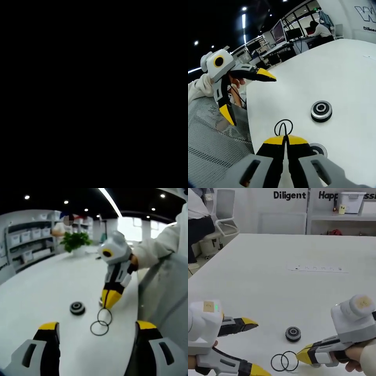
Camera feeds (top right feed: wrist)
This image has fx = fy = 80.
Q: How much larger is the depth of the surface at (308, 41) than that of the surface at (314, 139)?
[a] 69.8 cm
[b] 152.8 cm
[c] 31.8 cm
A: b
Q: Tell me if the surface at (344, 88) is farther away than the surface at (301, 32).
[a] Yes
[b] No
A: b
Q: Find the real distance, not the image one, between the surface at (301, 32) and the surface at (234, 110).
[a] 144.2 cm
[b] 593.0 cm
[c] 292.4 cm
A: c
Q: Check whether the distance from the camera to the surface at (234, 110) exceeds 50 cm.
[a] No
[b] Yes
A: a
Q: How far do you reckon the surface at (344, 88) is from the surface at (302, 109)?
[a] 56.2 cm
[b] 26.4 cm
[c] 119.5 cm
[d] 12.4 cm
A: d
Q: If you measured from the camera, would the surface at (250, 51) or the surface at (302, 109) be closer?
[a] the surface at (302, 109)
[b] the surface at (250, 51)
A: a
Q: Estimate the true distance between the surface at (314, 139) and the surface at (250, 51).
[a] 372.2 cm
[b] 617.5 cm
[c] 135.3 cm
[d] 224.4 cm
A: a
